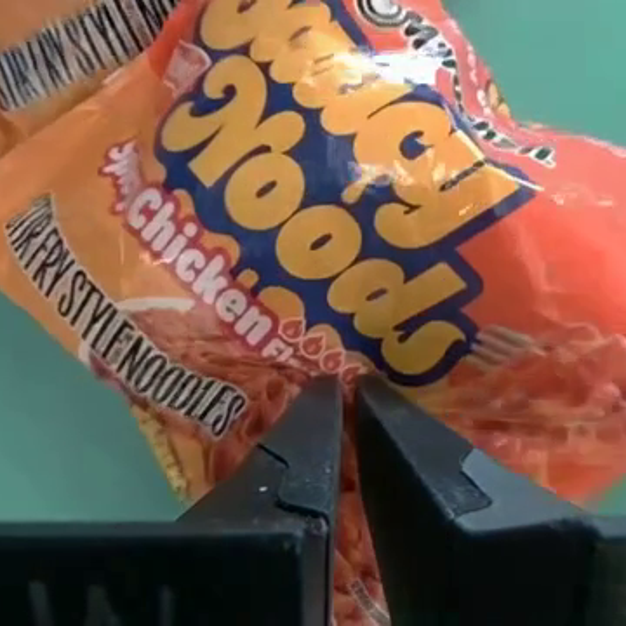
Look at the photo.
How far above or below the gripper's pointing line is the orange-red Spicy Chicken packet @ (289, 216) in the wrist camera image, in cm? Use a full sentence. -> In the gripper frame, the vertical correction needed to align with the orange-red Spicy Chicken packet @ (289, 216) is 3.7 centimeters up.
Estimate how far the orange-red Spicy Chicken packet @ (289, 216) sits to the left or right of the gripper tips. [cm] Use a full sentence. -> The sideways correction needed to align the end effector with the orange-red Spicy Chicken packet @ (289, 216) is 1.3 centimeters left.
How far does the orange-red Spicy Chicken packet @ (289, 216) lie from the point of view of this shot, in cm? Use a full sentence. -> From where the picture was taken, the orange-red Spicy Chicken packet @ (289, 216) is about 9.8 centimeters away.
